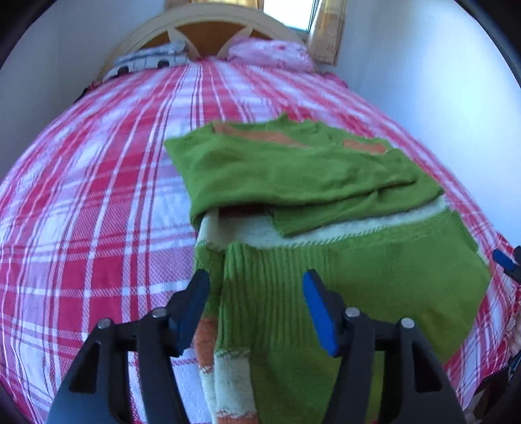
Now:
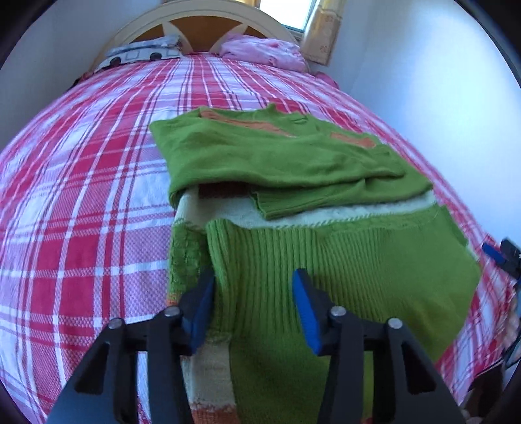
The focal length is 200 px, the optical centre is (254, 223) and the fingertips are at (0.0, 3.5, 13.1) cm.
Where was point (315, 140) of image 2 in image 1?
[327, 151]
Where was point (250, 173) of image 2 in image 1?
[266, 193]
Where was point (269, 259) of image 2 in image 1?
[285, 277]
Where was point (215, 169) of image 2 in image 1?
[233, 191]
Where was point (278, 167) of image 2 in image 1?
[293, 183]
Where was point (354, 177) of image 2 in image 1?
[366, 190]
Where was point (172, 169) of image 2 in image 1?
[191, 191]
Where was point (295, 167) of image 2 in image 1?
[309, 183]
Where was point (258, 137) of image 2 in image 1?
[271, 151]
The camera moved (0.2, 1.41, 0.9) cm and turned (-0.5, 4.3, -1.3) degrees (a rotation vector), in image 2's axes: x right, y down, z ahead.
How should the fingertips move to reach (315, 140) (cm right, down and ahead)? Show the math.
Match in image 1: (327, 151)
Lens distortion: too large to triangulate
Depth by eye ~ 25.3 cm
Right of the camera ~ 8.5 cm
Down from the camera ~ -11.6 cm
Offset = (right, down, depth) - fingertips = (8.5, -11.6, 25.3) - (0.0, 3.5, 13.1) = (8.5, -15.1, 12.2) cm
If I closed now, would that point be between the fingertips? no
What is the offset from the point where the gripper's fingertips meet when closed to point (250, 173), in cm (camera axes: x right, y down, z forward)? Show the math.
Match in image 1: (266, 193)
Lens distortion: too large to triangulate
Depth by eye ~ 15.8 cm
Right of the camera = (x - centre x) * depth / focal length = (250 - 254) * 15.8 / 200 = -0.3 cm
Down from the camera = (y - centre y) * depth / focal length = (173 - 223) * 15.8 / 200 = -4.0 cm
Offset = (right, down, depth) - fingertips = (-0.3, -4.0, 15.8) - (0.0, 3.5, 13.1) = (-0.3, -7.5, 2.7) cm
If I closed now, would that point be between the fingertips? no
